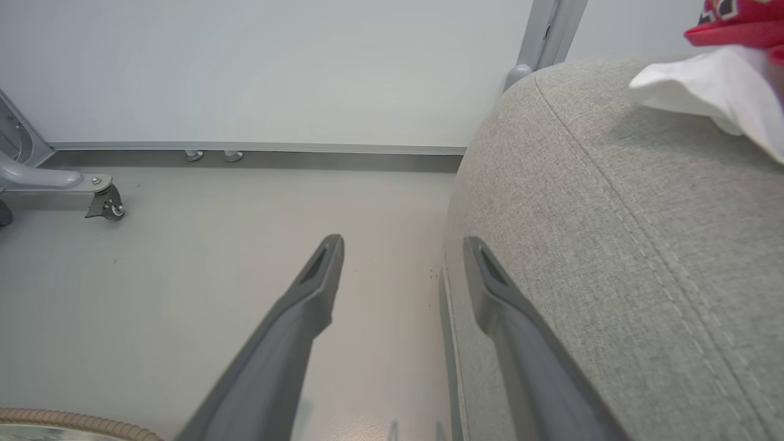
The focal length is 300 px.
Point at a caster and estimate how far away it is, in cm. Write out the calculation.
Location: (107, 207)
Endpoints: (104, 217), (107, 187)
Apparent span = sqrt((107 - 104)^2 + (217 - 187)^2) = 30 px
Physical span: about 5.6 cm
Distance from the camera = focal length * physical span / apparent span = 300 * 5.6 / 30 = 56.0 cm
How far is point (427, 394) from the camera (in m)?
0.37
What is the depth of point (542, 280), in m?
0.15
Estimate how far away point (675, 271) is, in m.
0.11
